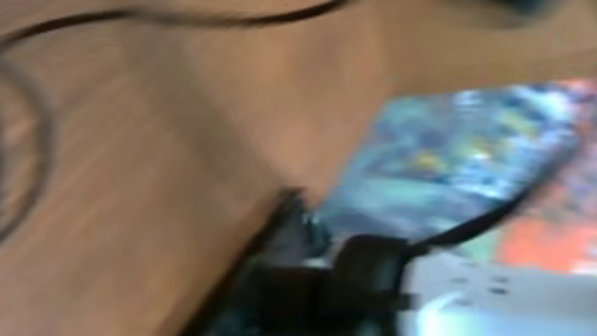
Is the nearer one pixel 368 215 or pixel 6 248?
pixel 6 248

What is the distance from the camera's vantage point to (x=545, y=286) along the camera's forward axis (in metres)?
0.442

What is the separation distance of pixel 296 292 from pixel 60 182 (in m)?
0.201

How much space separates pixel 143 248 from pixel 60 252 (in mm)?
76

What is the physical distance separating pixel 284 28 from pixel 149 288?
1.102ft

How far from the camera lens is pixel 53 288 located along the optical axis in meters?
0.398

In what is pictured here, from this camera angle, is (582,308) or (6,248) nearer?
(6,248)

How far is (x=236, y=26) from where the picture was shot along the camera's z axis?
1.966 feet

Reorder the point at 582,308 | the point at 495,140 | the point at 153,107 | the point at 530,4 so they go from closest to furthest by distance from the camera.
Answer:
the point at 530,4 < the point at 582,308 < the point at 153,107 < the point at 495,140

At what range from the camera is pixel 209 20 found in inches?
22.08

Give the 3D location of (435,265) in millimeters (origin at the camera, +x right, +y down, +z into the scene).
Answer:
(105, 74, 473)

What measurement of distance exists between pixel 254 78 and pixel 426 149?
0.499 meters

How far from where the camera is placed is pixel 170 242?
499 mm

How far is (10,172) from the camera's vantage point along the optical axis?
1.232 ft

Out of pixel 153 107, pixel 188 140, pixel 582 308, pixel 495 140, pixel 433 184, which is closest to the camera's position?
pixel 582 308

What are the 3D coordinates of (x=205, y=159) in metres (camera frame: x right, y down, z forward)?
(-0.077, -0.007, 0.543)

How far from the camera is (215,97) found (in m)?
0.563

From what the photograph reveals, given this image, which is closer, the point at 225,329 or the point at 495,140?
the point at 225,329

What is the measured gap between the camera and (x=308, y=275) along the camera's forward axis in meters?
0.517

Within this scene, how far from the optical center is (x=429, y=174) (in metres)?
1.061

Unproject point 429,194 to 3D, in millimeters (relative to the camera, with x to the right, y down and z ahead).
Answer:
(228, 45, 1073)

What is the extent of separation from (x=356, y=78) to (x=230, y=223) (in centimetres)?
36.8

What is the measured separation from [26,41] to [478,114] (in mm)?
756
